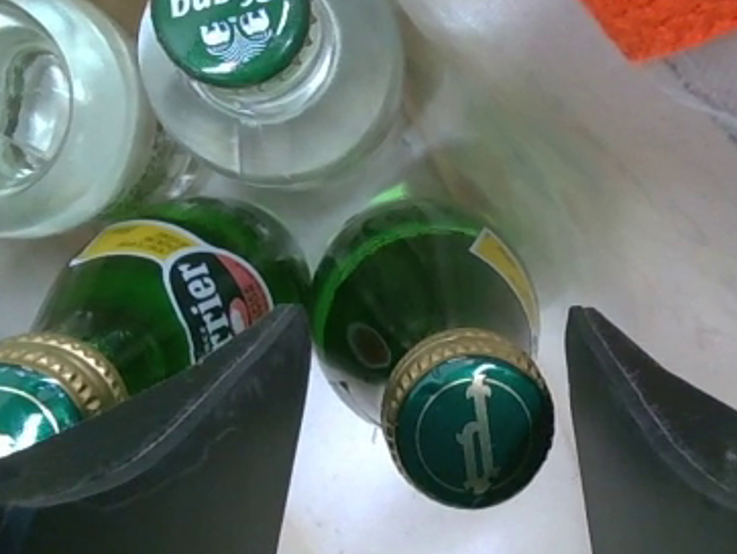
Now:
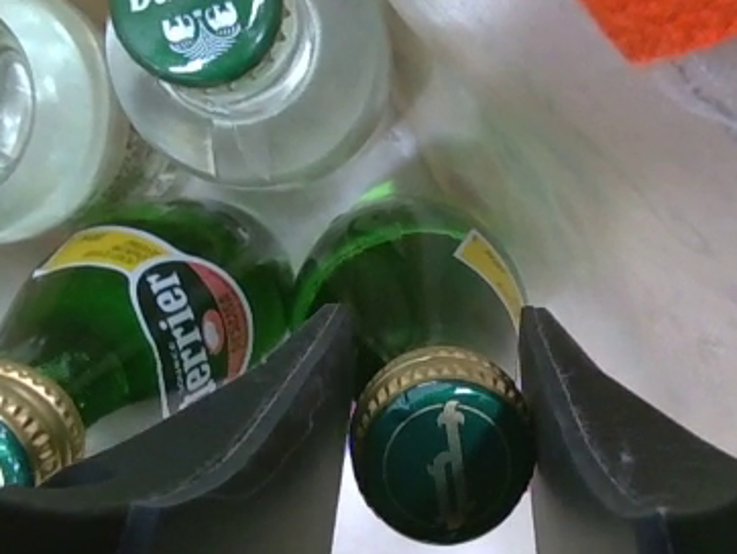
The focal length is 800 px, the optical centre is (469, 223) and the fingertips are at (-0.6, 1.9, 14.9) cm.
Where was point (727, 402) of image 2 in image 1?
[722, 385]
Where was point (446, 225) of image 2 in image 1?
[459, 223]
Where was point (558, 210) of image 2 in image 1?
[562, 208]
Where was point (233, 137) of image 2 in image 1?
[257, 136]
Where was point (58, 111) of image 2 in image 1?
[92, 111]
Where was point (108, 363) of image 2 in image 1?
[146, 342]
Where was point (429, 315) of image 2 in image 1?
[446, 304]
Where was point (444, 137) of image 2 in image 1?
[453, 141]
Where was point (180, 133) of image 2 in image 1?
[208, 132]
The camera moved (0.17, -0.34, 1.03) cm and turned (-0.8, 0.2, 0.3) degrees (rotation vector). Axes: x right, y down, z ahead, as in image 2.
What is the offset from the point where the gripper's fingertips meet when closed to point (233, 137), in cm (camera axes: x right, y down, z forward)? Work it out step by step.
In image 1: (257, 136)
Lens distortion: small
Without the rotation = (257, 136) rotated by (0.8, -0.2, -0.3) degrees = (253, 126)
Shift in x = 253 - 233 = 20 px
Pixels from centre = 253 - 469 = -216 px
Depth = (focal length * move right - pixels from centre * move ahead) / shift = (800 * 0.17 - (-216) * 1.03) / 20 = (136 - (-222.48)) / 20 = 358.48 / 20 = 17.9 cm
Right of the camera = (x - centre x) * depth / focal length = (233 - 469) * 17.9 / 800 = -5.3 cm
Down from the camera = (y - centre y) * depth / focal length = (137 - 223) * 17.9 / 800 = -1.9 cm
Offset = (right, down, depth) - fingertips = (-5.3, -1.9, 17.9) - (-0.6, 1.9, 14.9) = (-4.7, -3.8, 3.0) cm
Between the fingers? no
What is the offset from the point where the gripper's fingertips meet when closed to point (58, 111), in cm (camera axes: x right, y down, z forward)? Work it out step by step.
In image 1: (92, 111)
Lens distortion: small, but the shift is too small to rely on once the turn is undone
Depth by eye: about 17.5 cm
Right of the camera = (x - centre x) * depth / focal length = (58 - 469) * 17.5 / 800 = -9.0 cm
Down from the camera = (y - centre y) * depth / focal length = (111 - 223) * 17.5 / 800 = -2.5 cm
Offset = (right, down, depth) - fingertips = (-9.0, -2.5, 17.5) - (-0.6, 1.9, 14.9) = (-8.4, -4.4, 2.6) cm
Between the fingers? no
